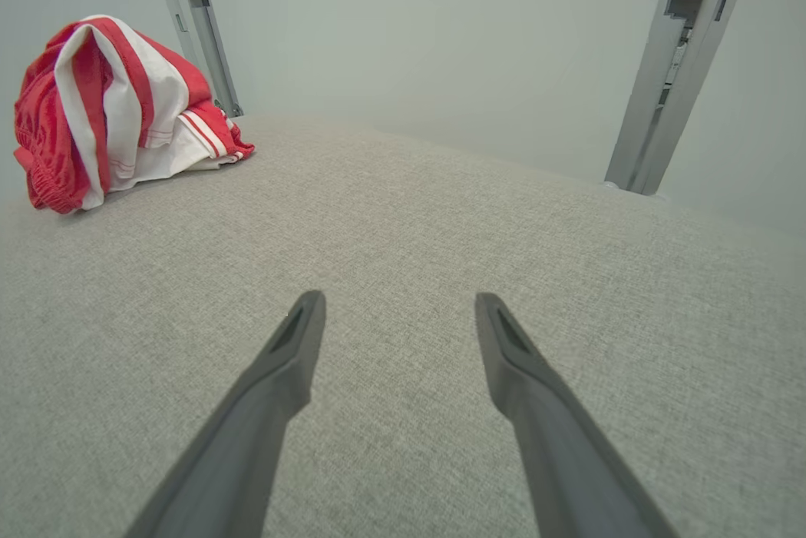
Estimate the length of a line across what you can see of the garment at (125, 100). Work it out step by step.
True size ~ 17.6 cm
Edge pixels: (16, 136), (203, 76)
Size in the image = sqrt((203 - 16)**2 + (136 - 76)**2) = 196 px
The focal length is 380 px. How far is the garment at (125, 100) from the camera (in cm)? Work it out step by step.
Distance from the camera = focal length * true size / size in the image = 380 * 17.6 / 196 = 34.1 cm
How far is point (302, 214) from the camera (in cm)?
29.6
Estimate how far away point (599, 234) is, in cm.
25.6
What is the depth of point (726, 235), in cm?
26.0
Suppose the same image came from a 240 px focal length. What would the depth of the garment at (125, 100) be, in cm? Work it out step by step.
Distance from the camera = focal length * true size / size in the image = 240 * 17.6 / 196 = 21.6 cm
